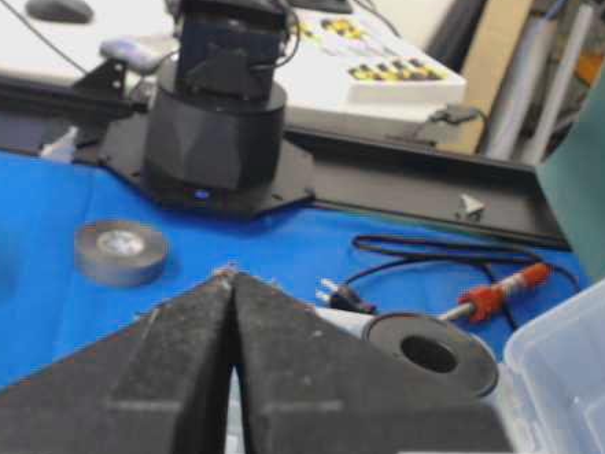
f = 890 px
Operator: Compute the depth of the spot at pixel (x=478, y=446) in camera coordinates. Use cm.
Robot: The spot at pixel (x=478, y=446) sits about 8.2 cm away.
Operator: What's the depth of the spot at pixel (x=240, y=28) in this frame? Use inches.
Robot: Estimated at 28.8 in.
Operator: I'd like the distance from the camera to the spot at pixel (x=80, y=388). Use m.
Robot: I'd say 0.096 m.
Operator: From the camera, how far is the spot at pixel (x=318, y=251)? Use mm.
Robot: Depth: 745 mm.
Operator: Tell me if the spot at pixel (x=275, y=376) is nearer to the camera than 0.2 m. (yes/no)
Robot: Yes.
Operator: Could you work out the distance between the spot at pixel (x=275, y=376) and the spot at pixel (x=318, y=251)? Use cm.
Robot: It comes to 64.8 cm.
